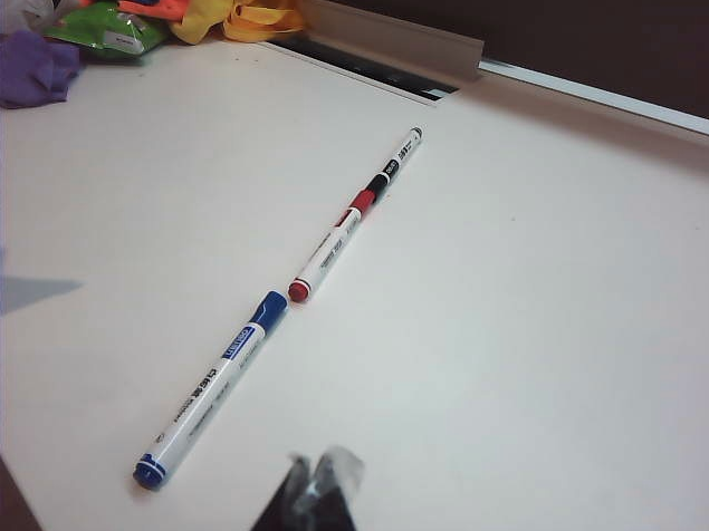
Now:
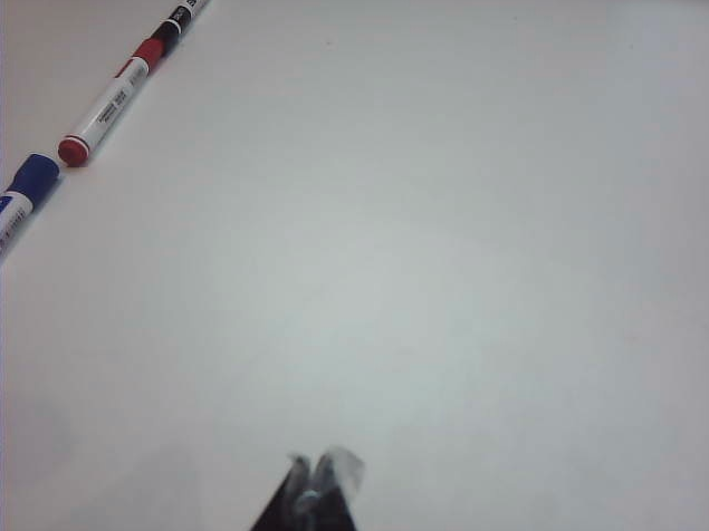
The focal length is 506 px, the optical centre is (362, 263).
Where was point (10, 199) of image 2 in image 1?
[252, 329]
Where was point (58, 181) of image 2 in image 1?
[284, 313]
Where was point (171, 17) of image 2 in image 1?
[384, 170]
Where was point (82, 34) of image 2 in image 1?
[310, 165]
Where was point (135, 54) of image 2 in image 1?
[352, 204]
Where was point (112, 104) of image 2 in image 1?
[331, 252]
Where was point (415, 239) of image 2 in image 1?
[568, 458]
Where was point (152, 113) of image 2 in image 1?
[358, 261]
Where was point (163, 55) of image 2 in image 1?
[372, 202]
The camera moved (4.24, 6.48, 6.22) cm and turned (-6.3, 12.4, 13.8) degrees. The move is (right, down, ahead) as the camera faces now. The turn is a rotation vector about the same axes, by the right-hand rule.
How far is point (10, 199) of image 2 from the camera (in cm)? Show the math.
In image 1: (252, 329)
Lens distortion: small
Corrected for the turn = (252, 329) rotated by (6.3, -12.4, -13.8) degrees = (147, 315)
Parallax in x = 147 - 10 = 137 px
Pixels from centre = 147 - 362 = -215 px
Depth = (focal length * move right - pixels from centre * move ahead) / parallax = (506 * 4.24 - (-215) * 6.22) / 137 = (2145.44 - (-1337.3)) / 137 = 3482.74 / 137 = 25.4 cm
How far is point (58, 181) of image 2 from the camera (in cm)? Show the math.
In image 1: (284, 313)
Lens distortion: small
Corrected for the turn = (284, 313) rotated by (6.3, -12.4, -13.8) degrees = (177, 290)
Parallax in x = 177 - 58 = 119 px
Pixels from centre = 177 - 362 = -185 px
Depth = (focal length * move right - pixels from centre * move ahead) / parallax = (506 * 4.24 - (-185) * 6.22) / 119 = (2145.44 - (-1150.7)) / 119 = 3296.14 / 119 = 27.7 cm
